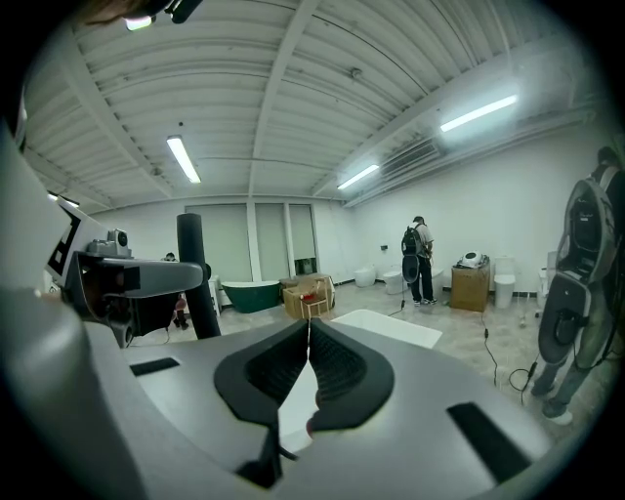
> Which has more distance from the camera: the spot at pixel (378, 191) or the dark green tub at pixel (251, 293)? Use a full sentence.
Comparing the dark green tub at pixel (251, 293) with the spot at pixel (378, 191), the object at greater depth is the spot at pixel (378, 191).
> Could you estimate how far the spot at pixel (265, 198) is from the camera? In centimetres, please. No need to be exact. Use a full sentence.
Looking through the camera, the spot at pixel (265, 198) is about 377 cm away.
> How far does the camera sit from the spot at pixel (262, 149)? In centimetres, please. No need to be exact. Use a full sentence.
The camera is separated from the spot at pixel (262, 149) by 216 cm.
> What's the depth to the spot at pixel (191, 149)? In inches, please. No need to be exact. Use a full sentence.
The spot at pixel (191, 149) lies at roughly 66 in from the camera.
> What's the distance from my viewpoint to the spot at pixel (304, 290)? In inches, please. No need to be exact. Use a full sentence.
Along the camera's viewing axis, the spot at pixel (304, 290) is 102 in out.
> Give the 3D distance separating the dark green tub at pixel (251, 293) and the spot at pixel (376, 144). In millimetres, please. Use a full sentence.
The distance from the dark green tub at pixel (251, 293) to the spot at pixel (376, 144) is 3575 mm.
